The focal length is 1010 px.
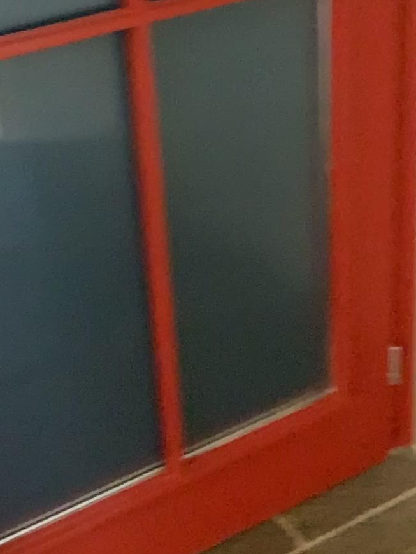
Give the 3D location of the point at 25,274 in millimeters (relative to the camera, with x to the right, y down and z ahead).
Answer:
(-293, -4, 1623)

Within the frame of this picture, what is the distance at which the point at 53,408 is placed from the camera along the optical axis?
1764 millimetres

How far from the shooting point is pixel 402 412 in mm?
2234

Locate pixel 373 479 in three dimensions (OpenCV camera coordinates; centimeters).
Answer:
(34, 42, 222)

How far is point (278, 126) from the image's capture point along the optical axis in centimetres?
179

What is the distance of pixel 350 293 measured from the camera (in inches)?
80.0

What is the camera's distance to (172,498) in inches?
77.6

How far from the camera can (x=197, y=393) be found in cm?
193

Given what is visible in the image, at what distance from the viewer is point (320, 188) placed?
1.91 metres

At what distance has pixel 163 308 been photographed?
172 centimetres

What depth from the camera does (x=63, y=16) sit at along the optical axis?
1431 mm

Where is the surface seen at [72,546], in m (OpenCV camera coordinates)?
(-0.24, 0.48, 1.88)
